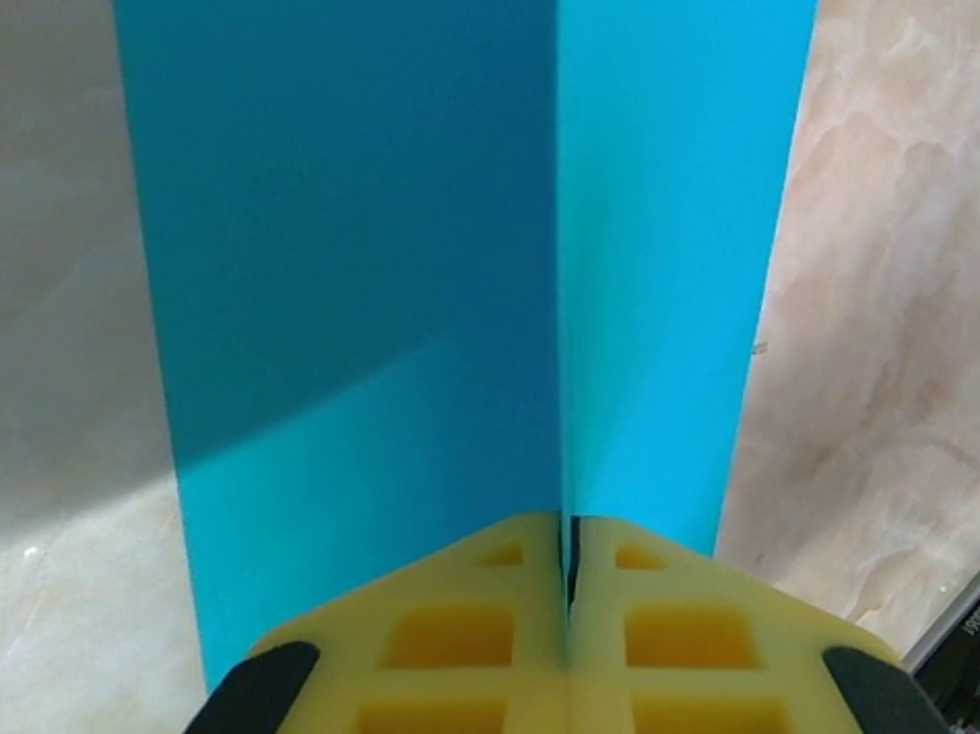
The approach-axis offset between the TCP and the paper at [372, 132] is 21 mm.
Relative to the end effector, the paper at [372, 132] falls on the left.
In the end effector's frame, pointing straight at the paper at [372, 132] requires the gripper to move up.
